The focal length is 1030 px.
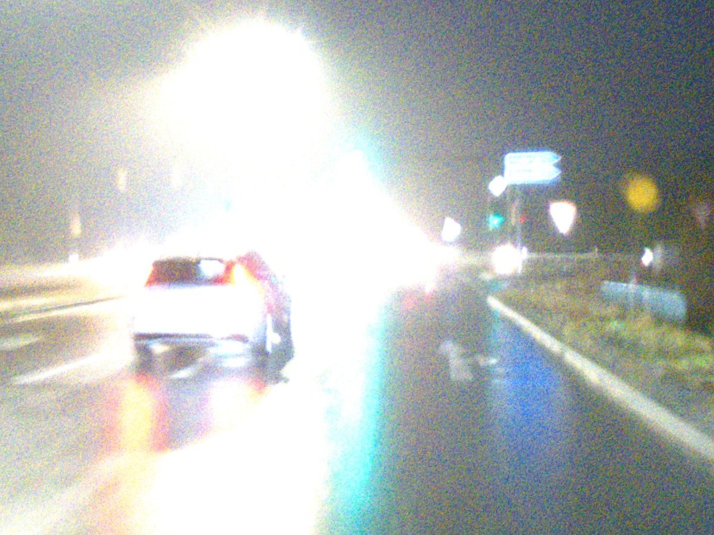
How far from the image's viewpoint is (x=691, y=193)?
35.7 metres

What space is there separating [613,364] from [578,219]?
122ft

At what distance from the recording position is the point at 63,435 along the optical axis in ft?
27.7

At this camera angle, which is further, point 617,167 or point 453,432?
point 617,167

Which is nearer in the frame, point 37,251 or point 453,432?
point 453,432

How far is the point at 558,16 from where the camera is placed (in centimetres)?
4686

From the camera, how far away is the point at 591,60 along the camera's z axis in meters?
47.1

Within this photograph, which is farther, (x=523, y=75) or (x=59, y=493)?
(x=523, y=75)

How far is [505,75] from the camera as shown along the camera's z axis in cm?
4788

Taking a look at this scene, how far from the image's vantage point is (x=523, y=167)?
158ft

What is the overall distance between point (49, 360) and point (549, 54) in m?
37.4

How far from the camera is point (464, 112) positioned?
4831cm

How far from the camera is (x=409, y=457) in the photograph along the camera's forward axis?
7.61 meters

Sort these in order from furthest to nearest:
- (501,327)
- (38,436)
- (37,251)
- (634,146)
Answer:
(37,251) → (501,327) → (634,146) → (38,436)

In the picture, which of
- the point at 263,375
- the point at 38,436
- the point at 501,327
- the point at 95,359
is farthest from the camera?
the point at 501,327

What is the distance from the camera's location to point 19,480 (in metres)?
7.07

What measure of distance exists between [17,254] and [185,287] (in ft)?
212

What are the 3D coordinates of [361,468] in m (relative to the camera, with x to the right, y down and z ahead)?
(0.03, 1.35, 7.36)

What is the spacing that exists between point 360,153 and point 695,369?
129 feet

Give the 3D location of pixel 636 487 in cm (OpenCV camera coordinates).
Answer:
(181, 136, 663)

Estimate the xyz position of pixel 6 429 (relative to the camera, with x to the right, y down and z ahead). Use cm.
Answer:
(-286, 126, 876)

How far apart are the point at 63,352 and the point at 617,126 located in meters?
37.2

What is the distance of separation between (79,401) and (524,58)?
40.0 metres
